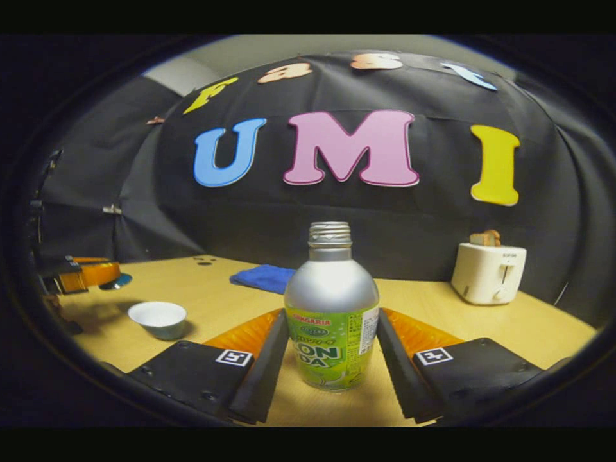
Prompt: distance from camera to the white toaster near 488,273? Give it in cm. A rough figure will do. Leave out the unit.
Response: 29

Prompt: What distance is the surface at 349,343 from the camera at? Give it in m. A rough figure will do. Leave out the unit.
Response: 0.11

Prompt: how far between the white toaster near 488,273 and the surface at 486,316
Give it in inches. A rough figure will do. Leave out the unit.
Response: 4

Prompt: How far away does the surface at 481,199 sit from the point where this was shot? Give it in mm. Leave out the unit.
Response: 399

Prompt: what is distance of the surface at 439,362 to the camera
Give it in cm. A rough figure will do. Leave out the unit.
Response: 6

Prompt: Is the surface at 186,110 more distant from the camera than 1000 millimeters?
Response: No

